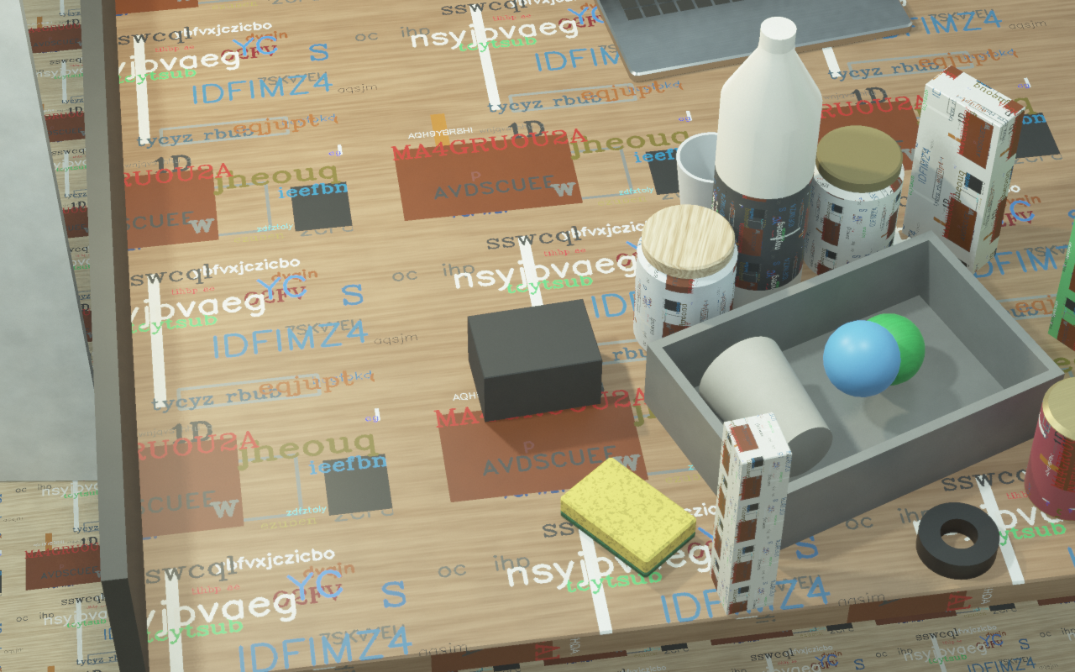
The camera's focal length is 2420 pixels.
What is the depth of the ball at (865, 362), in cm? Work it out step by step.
Physical span ≈ 6.5 cm
Edge pixels: (834, 331), (888, 385)
Span in pixels = √((888 − 834)² + (385 − 331)²) = 76 px
Distance = focal length × physical span / span in pixels = 2420 × 6.5 / 76 = 207.0 cm
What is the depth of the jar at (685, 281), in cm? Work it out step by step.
Physical span ≈ 11.0 cm
Edge pixels: (683, 329), (689, 205)
Span in pixels = √((689 − 683)² + (329 − 205)²) = 124 px
Distance = focal length × physical span / span in pixels = 2420 × 11.0 / 124 = 214.7 cm
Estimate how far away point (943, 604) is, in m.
2.030
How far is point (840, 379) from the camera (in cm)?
208.0
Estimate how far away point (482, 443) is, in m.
2.125
